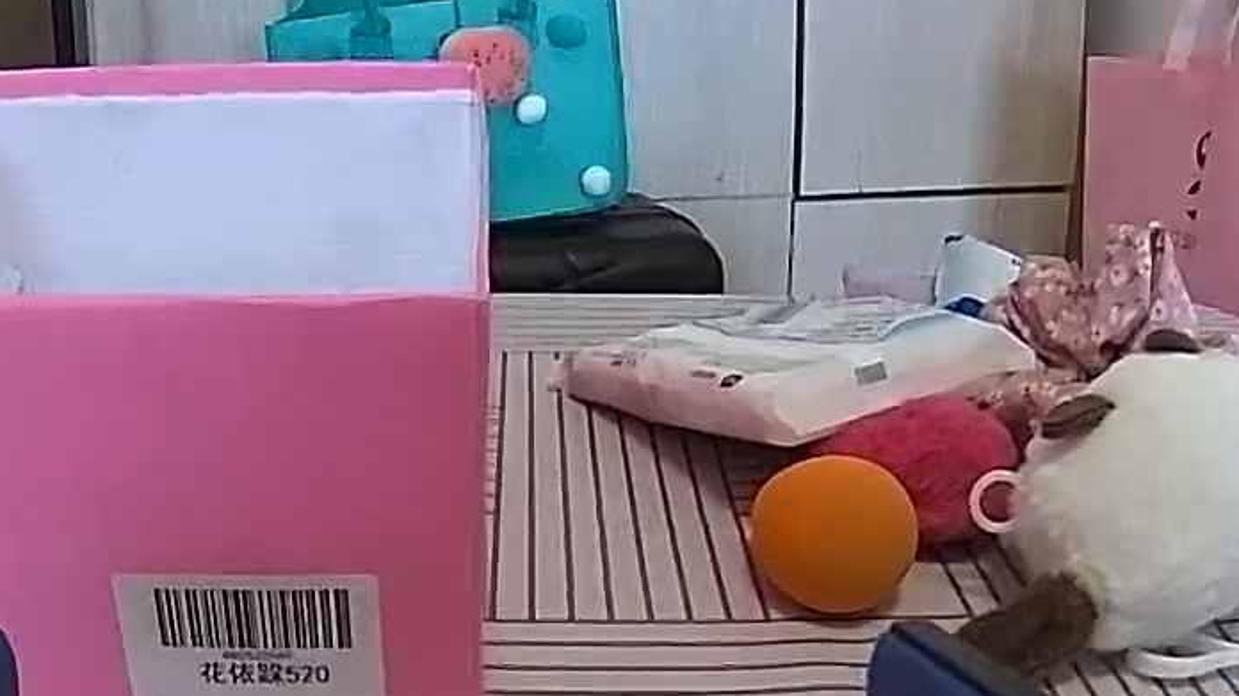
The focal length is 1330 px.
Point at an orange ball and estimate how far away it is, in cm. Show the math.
Location: (832, 529)
Opposite edges: (794, 602), (871, 461)
Span in pixels = sqrt((871 - 794)**2 + (602 - 461)**2) = 161 px
Physical span ~ 4.1 cm
Depth = focal length * physical span / span in pixels = 1330 * 4.1 / 161 = 33.9 cm
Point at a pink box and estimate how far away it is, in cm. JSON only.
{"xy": [111, 360], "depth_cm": 22.7}
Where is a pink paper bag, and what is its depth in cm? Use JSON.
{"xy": [1207, 143], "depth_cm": 98.5}
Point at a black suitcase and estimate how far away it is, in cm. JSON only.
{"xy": [634, 248], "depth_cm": 113.6}
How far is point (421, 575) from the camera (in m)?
0.240
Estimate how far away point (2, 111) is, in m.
0.499
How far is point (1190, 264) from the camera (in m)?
1.017
